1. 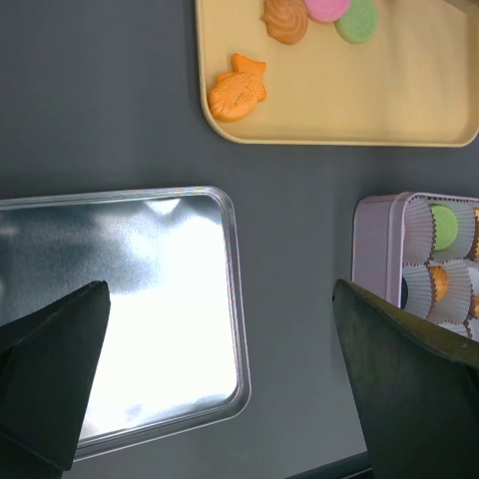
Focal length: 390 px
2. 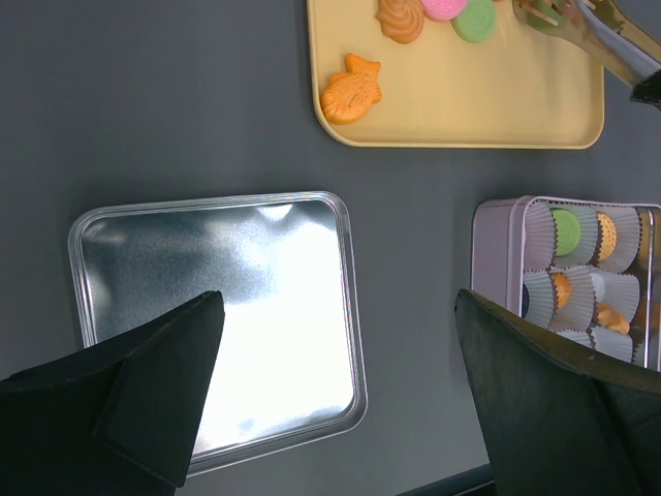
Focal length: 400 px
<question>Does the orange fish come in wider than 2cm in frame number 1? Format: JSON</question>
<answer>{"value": true}</answer>
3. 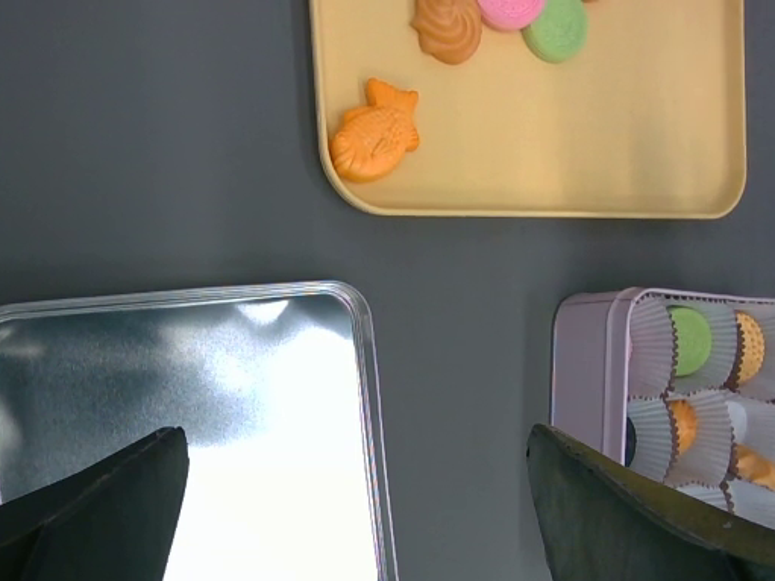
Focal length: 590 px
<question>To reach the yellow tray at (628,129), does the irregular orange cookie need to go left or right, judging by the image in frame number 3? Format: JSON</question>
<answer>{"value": "right"}</answer>
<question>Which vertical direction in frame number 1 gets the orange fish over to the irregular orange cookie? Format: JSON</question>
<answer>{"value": "up"}</answer>
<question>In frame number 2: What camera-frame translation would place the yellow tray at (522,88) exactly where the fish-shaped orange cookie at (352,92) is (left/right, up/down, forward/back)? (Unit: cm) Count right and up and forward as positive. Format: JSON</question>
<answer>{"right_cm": -16.3, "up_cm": -3.7, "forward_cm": -8.2}</answer>
